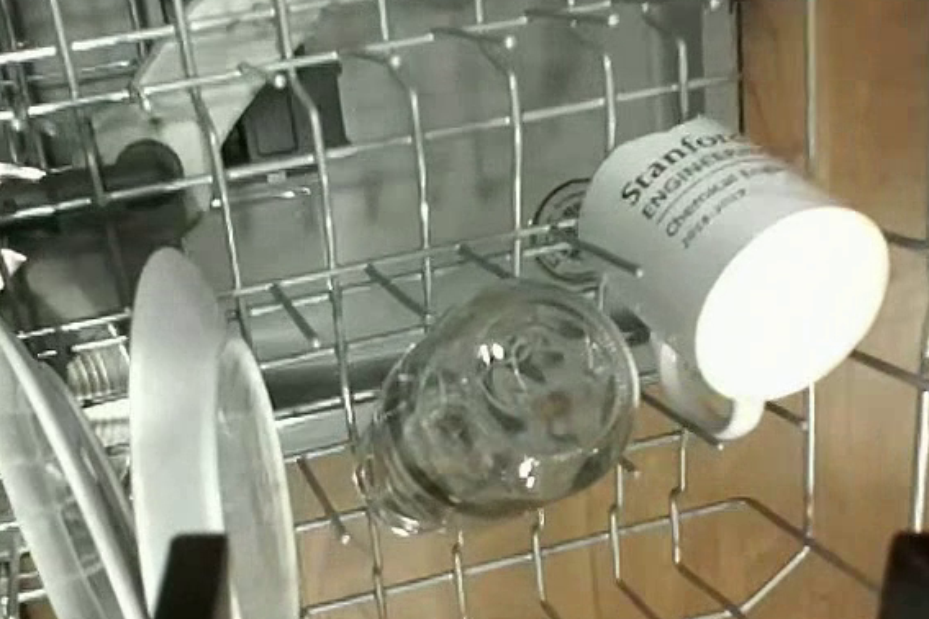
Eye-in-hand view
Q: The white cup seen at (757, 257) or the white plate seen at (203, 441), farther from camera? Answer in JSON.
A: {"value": "white cup"}
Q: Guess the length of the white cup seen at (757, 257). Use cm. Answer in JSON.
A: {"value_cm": 11.8}
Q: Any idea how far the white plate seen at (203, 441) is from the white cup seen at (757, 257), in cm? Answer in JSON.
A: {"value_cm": 21.0}
